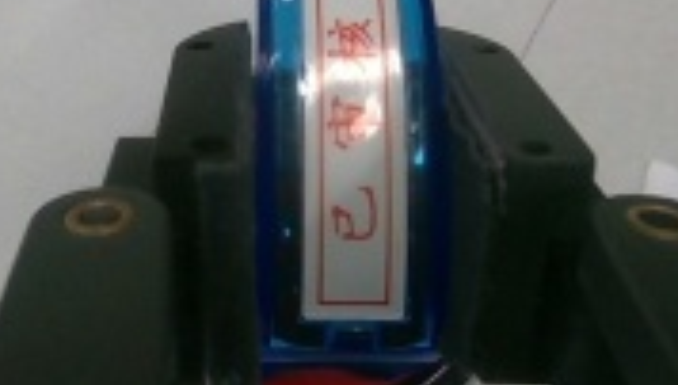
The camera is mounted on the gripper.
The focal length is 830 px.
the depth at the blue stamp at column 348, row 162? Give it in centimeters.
around 10 centimeters
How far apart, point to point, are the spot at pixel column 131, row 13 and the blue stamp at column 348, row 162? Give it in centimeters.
around 8 centimeters
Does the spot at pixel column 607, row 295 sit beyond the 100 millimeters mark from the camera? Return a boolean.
false
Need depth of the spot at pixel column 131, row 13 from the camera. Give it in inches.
around 6 inches
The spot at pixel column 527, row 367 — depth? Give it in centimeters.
around 10 centimeters
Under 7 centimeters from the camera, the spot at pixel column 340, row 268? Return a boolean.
false
